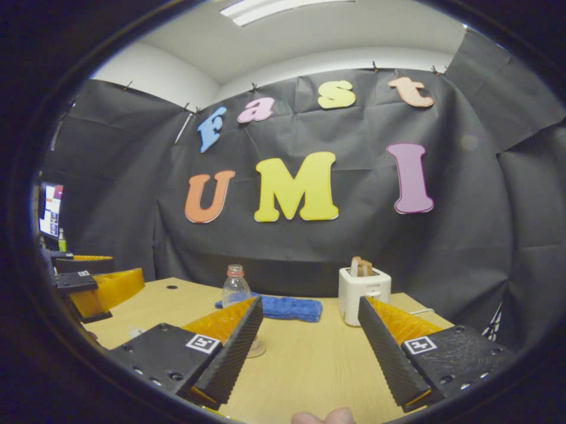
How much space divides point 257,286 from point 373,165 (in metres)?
0.760

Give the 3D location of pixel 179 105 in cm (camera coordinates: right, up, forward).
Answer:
(-114.2, 124.7, 144.2)

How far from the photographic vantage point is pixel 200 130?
4.273 feet

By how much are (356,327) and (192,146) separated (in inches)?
60.81

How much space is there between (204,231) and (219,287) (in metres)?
0.328

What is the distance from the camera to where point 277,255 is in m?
0.744

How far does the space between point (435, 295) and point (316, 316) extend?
0.470m

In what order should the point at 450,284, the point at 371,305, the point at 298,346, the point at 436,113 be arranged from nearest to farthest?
the point at 371,305 → the point at 298,346 → the point at 450,284 → the point at 436,113

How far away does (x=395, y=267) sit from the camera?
1.889ft

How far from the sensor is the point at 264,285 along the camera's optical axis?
764 mm

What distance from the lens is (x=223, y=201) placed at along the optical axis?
94.2 centimetres

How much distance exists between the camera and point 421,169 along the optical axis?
55.1 cm

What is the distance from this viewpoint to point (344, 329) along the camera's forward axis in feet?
1.344

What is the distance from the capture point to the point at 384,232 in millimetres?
596

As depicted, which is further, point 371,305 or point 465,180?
point 465,180

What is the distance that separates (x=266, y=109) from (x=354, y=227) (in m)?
0.962

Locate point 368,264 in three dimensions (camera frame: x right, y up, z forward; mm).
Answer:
(246, -176, 490)

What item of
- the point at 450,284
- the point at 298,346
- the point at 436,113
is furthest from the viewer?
the point at 436,113

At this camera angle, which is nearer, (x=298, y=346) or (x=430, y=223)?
(x=298, y=346)

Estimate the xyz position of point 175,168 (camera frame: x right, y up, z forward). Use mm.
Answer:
(-840, 379, 1250)

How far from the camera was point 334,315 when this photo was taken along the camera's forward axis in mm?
514

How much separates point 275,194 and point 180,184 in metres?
0.775
